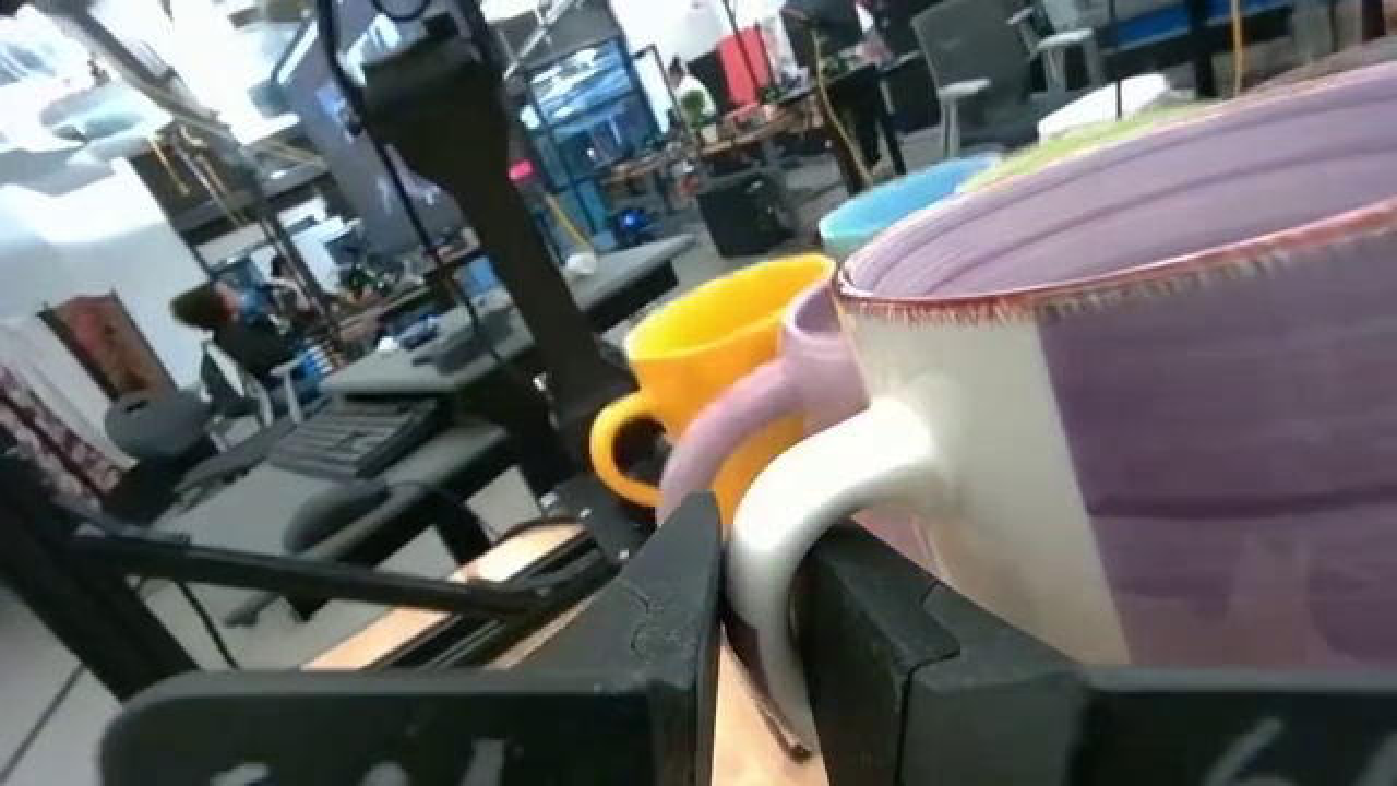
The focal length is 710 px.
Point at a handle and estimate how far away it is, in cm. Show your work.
Pixel: (758, 400)
Endpoints: (659, 490), (789, 373)
Apparent size = sqrt((789 - 659)**2 + (490 - 373)**2) = 175 px
Actual size ~ 4.9 cm
Distance from the camera = focal length * actual size / apparent size = 710 * 4.9 / 175 = 19.9 cm
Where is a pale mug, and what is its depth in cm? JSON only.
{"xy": [1123, 319], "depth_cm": 6.4}
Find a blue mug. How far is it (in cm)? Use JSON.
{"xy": [904, 195], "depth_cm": 34.5}
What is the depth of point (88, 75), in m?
3.848
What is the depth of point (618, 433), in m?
0.275
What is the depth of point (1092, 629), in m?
0.081
